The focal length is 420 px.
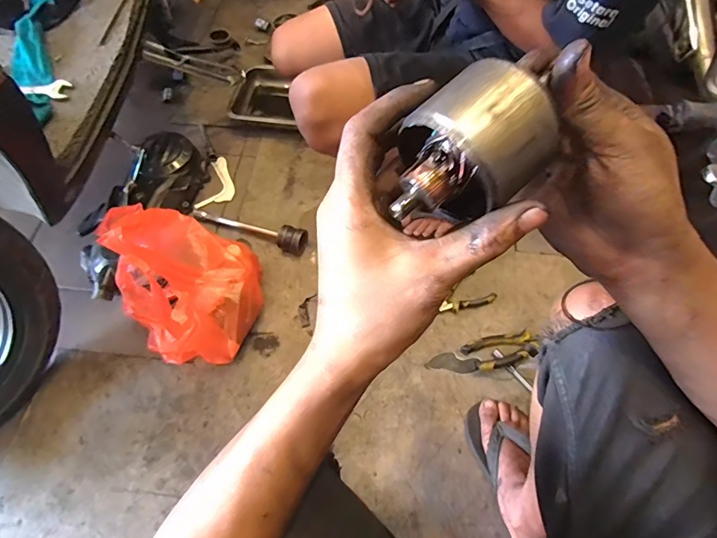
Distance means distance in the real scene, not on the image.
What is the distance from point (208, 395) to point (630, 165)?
29.48 inches

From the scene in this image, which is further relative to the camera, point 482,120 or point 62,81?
point 62,81

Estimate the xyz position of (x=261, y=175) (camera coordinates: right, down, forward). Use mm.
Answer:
(-237, -229, 1022)

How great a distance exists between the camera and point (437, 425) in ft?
2.433

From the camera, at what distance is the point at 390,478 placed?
2.312ft

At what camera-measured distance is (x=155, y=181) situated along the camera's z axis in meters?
0.939

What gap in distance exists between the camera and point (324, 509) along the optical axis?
322 mm

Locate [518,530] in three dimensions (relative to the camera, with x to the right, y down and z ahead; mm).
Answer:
(225, 369, 588)

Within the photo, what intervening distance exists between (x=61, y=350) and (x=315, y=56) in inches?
29.55

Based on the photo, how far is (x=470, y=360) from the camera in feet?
2.604

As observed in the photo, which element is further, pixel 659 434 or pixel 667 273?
pixel 659 434

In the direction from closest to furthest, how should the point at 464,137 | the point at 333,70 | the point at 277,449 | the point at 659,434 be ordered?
the point at 464,137, the point at 277,449, the point at 659,434, the point at 333,70

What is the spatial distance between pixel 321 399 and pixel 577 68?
0.206 metres

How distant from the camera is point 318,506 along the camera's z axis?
0.319 m

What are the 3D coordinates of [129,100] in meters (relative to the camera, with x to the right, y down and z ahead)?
(-0.641, -0.472, 1.170)

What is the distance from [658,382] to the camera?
331 millimetres

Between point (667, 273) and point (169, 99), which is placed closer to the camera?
point (667, 273)

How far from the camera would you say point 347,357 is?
214 mm

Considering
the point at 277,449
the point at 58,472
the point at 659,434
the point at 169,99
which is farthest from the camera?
the point at 169,99

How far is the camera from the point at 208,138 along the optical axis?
107.4 cm

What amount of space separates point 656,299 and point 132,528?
31.53 inches

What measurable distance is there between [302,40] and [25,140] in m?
0.512

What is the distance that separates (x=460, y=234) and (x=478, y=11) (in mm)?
689
